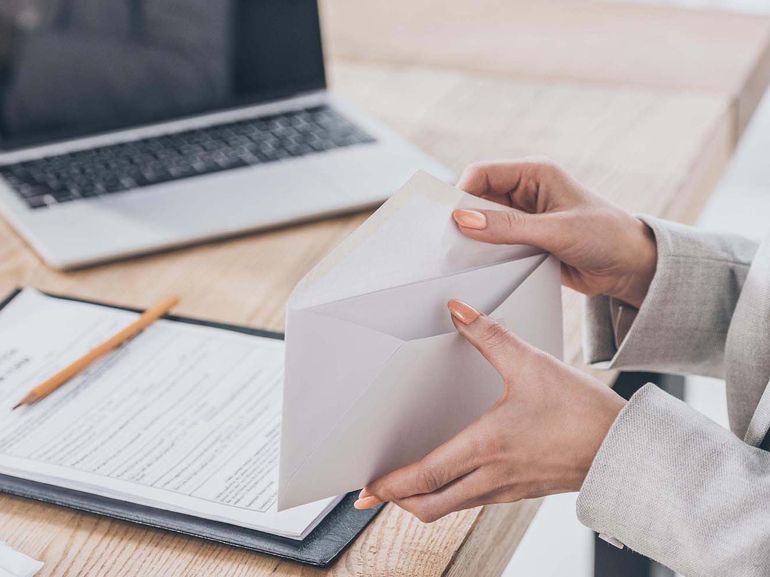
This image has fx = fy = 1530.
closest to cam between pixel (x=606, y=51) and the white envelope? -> The white envelope is the nearer one.
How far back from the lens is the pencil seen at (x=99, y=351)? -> Its depth is about 88.8 centimetres.
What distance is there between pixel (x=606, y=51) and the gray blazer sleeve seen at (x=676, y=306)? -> About 48.9 centimetres, straight-line.
